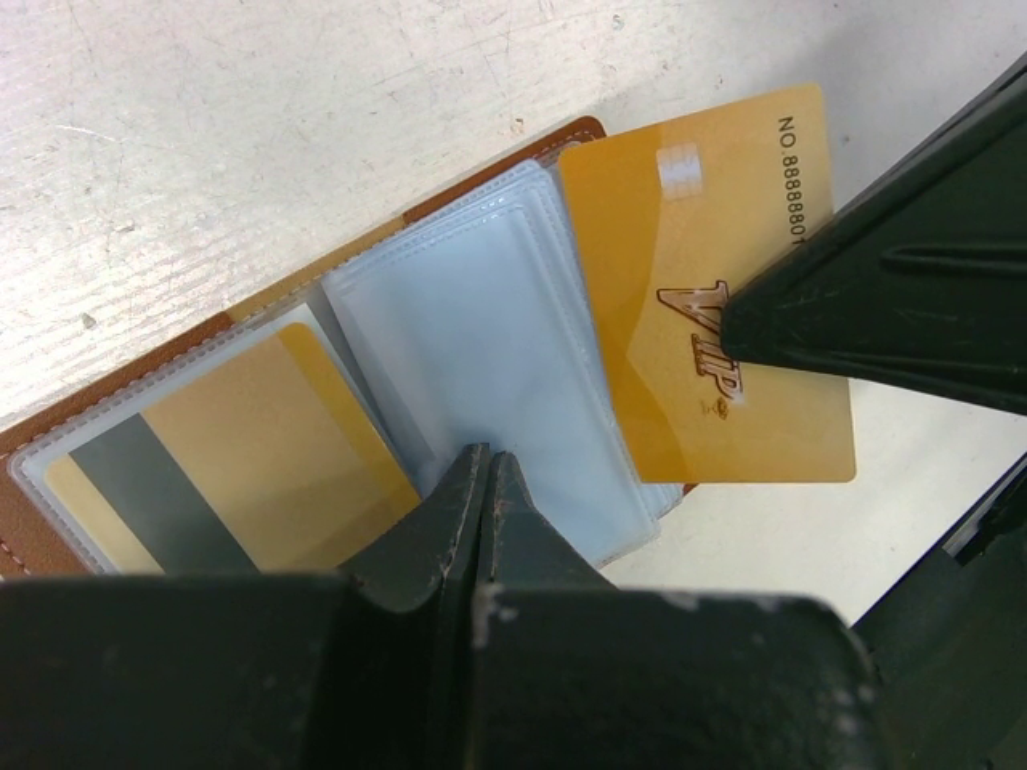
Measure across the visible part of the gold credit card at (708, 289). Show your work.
Actual size ≈ 8.2 cm
Endpoints: (689, 116), (729, 479)
Size in the image = sqrt((729 - 689)^2 + (479 - 116)^2) = 365 px
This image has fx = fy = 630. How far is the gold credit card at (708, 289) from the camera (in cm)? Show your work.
Distance from the camera = focal length * actual size / size in the image = 630 * 8.2 / 365 = 14.2 cm
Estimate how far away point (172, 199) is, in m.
0.13
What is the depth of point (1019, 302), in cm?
10.4
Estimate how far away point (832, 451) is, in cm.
13.9
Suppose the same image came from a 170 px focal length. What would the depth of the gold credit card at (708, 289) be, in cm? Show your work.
Distance from the camera = focal length * actual size / size in the image = 170 * 8.2 / 365 = 3.8 cm
